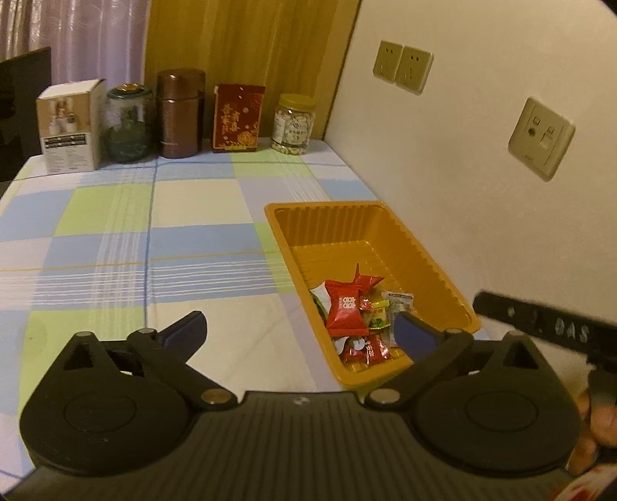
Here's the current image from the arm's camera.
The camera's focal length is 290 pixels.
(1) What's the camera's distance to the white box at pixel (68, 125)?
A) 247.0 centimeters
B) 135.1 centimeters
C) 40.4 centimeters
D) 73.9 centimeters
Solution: C) 40.4 centimeters
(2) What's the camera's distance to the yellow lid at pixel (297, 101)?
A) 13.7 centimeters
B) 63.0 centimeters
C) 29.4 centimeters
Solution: B) 63.0 centimeters
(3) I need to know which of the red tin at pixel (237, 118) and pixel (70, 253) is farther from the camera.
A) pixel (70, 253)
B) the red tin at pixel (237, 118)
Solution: B) the red tin at pixel (237, 118)
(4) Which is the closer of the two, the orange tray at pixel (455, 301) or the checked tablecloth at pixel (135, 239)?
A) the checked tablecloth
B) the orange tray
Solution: B) the orange tray
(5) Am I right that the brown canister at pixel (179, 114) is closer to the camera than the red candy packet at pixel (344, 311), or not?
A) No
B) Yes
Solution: A) No
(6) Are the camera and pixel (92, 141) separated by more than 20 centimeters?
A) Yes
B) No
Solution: A) Yes
